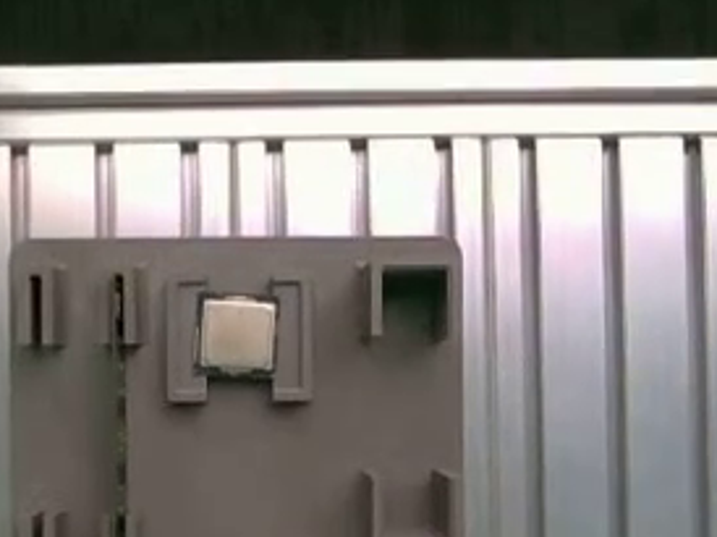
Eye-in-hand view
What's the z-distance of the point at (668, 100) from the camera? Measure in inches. I'd estimate 20.3 inches.
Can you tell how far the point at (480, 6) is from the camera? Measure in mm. The depth is 1367 millimetres.
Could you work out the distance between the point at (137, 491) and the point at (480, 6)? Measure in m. They're about 1.038 metres apart.
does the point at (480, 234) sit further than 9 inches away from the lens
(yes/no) Yes.
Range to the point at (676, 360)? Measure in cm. 50.1 centimetres.
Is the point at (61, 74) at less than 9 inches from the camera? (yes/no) No.
